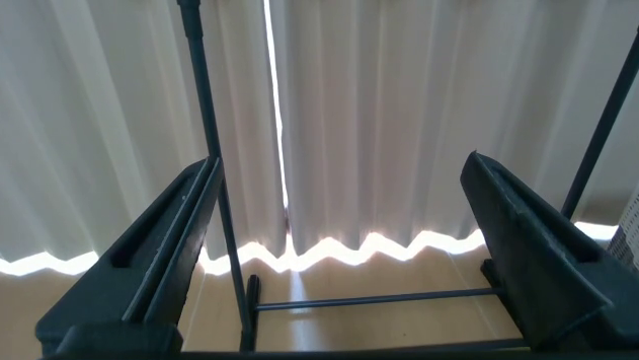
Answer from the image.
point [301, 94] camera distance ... 86.7 centimeters
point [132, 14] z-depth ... 75.1 centimeters
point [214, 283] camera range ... 105.9 centimeters
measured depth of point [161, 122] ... 89.2 centimeters
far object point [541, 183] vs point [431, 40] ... point [541, 183]
